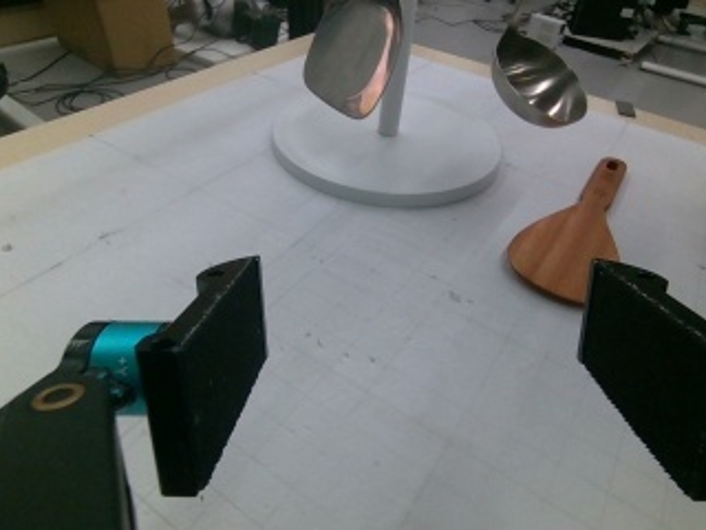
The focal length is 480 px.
d(pixel (x=557, y=489), the bowl at (x=539, y=76)) = 0.23 m.
d(pixel (x=420, y=436), pixel (x=638, y=100)) = 2.56 m.
d(pixel (x=667, y=153), pixel (x=151, y=96)) = 0.53 m.
